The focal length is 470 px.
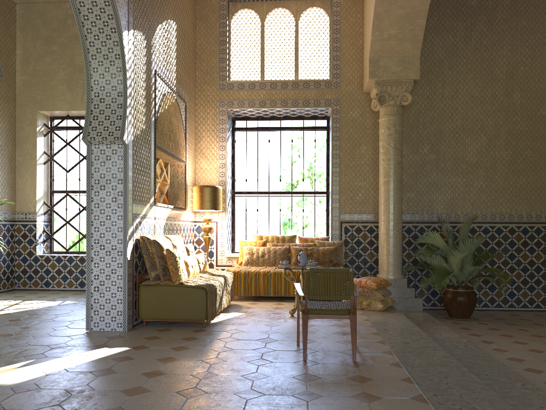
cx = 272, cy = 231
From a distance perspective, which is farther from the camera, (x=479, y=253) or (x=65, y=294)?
(x=65, y=294)

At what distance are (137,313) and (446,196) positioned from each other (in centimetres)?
840

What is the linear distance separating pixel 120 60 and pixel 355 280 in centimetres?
637

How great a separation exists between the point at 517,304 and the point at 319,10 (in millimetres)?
9412

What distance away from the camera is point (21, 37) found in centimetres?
1313

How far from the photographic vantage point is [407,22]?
10787 mm

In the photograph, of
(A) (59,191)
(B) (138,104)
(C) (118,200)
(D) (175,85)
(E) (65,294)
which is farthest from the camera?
(A) (59,191)

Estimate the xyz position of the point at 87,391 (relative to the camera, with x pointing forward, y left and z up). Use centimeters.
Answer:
(494, 194, -167)

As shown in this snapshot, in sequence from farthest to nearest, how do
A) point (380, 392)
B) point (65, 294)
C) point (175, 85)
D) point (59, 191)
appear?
1. point (59, 191)
2. point (65, 294)
3. point (175, 85)
4. point (380, 392)

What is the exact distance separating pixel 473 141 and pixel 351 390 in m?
9.45

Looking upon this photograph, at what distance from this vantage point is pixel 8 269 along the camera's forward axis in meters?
12.9

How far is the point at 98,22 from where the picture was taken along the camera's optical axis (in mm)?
7476

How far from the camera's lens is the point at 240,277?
37.4ft

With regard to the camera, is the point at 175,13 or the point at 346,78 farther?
the point at 346,78

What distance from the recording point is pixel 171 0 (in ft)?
34.4

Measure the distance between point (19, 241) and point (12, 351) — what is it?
754cm

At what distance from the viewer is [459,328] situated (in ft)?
32.9

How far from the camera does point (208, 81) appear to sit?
12785 mm

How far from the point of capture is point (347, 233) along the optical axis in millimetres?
12548

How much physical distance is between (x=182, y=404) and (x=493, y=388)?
12.1 feet

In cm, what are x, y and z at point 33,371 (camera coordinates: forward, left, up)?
(561, 285, -167)

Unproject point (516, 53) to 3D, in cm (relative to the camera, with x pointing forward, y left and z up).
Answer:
(1225, -633, 462)

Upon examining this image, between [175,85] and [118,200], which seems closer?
[118,200]
